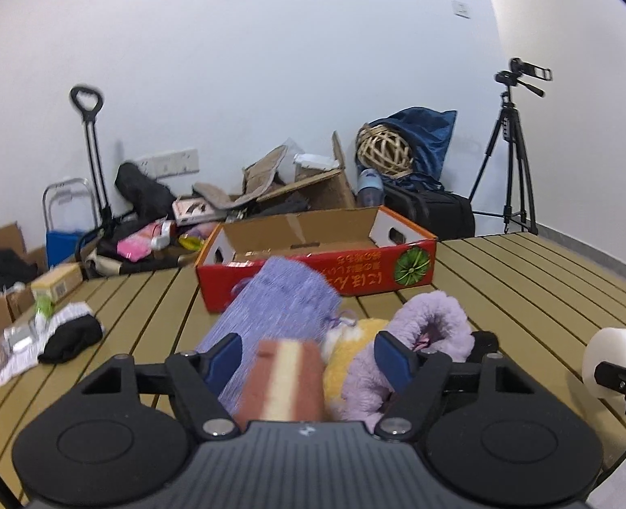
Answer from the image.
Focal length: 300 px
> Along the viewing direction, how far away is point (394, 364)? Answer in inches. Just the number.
4.5
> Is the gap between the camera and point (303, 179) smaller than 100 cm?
Yes
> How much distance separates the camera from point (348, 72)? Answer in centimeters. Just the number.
101.4
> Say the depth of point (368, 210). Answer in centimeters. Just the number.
62.0
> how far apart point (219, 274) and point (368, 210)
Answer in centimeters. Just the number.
36.1
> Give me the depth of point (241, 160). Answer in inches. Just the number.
42.1
